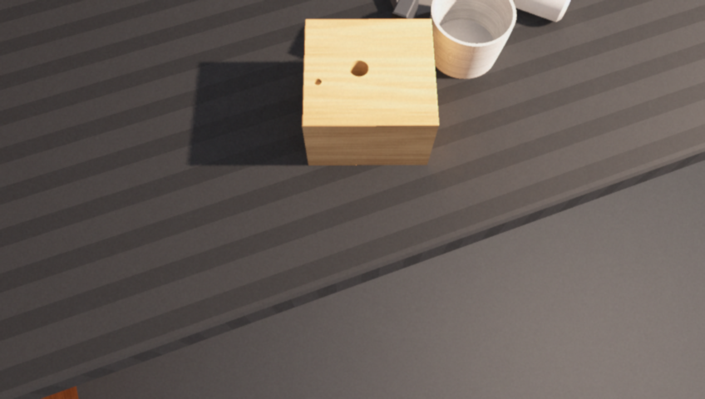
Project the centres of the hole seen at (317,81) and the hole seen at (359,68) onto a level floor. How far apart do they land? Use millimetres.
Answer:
about 26 mm
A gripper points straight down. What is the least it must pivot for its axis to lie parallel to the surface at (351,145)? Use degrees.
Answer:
about 0 deg
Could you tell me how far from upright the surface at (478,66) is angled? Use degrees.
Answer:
about 5 deg
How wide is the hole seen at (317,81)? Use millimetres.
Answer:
about 5 mm
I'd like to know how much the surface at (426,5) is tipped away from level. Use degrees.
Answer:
about 0 deg
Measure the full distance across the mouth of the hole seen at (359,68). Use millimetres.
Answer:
about 12 mm
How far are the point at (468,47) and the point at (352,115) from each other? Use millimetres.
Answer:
about 95 mm
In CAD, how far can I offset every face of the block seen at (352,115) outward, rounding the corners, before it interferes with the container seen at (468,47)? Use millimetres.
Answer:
about 7 mm
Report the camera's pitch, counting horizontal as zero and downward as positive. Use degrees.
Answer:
about 68 deg
